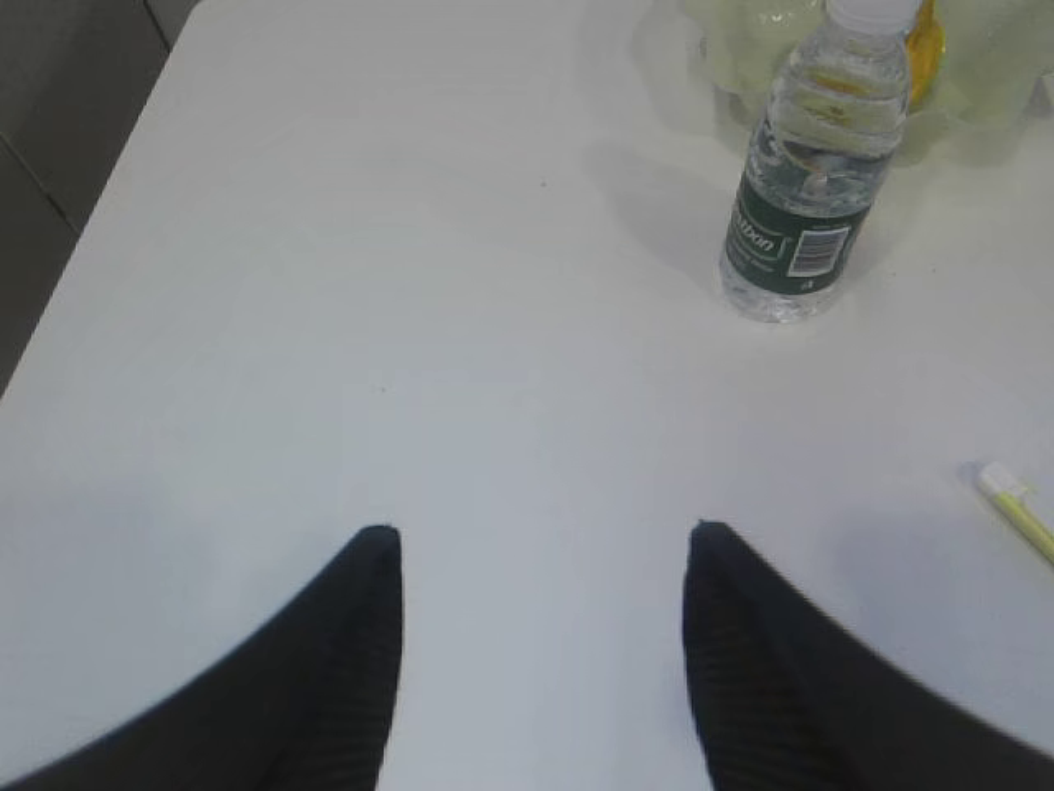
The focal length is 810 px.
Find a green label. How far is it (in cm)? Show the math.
Location: (788, 254)
Opposite edges: (730, 226), (847, 257)
Size in pixels = √((847 - 730)² + (257 - 226)²) = 121 px
Actual size ≈ 5.4 cm
Distance = focal length × actual size / size in pixels = 810 × 5.4 / 121 = 36.1 cm
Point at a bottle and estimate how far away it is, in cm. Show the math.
Location: (829, 132)
Opposite edges: (756, 127), (883, 178)
Size in pixels = √((883 - 756)² + (178 - 127)²) = 137 px
Actual size ≈ 5.5 cm
Distance = focal length × actual size / size in pixels = 810 × 5.5 / 137 = 32.5 cm
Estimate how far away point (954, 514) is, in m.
0.35
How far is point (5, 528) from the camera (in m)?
0.37
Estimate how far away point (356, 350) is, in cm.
41.2
